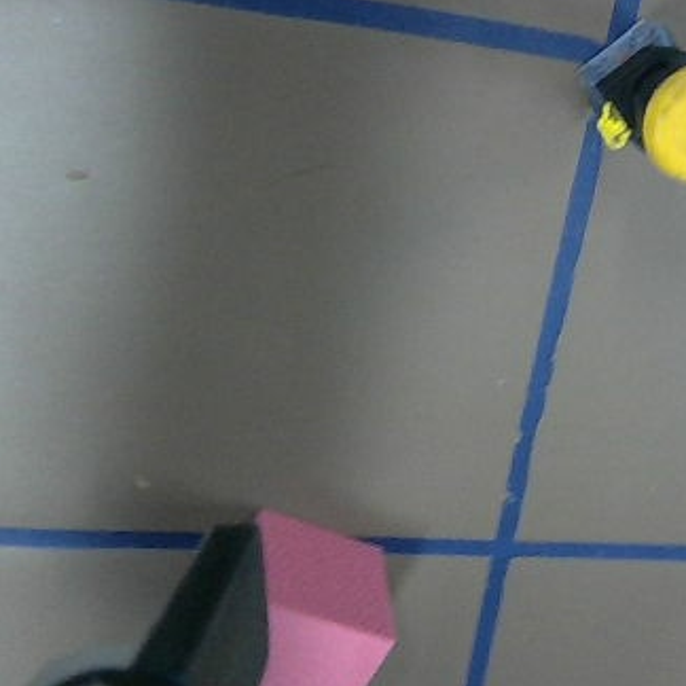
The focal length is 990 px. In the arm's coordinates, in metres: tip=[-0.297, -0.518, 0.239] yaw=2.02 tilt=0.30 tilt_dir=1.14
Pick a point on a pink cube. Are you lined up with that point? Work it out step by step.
Pink cube: at (333, 629)
Going straight down, the gripper lands at: (409, 139)
Offset right in the picture ~ -0.045 m
Offset up in the picture ~ -0.184 m
Picture right, in the arm's axes = (cos(yaw), sin(yaw)) = (cos(2.02), sin(2.02)) = (-0.434, 0.901)
Picture up, in the arm's axes = (-sin(yaw), cos(yaw)) = (-0.901, -0.434)
Move = offset right * picture right + offset up * picture up = -0.045 * (-0.434, 0.901) + (-0.184) * (-0.901, -0.434) = (0.185, 0.039) m
Target = tip + move = (-0.297, -0.518) + (0.185, 0.039) = (-0.112, -0.479) m
Length of the move = sqrt(0.185**2 + 0.039**2) = 0.189 m
Lined up (within 0.02 m)? 0.189 >= 0.02, so no
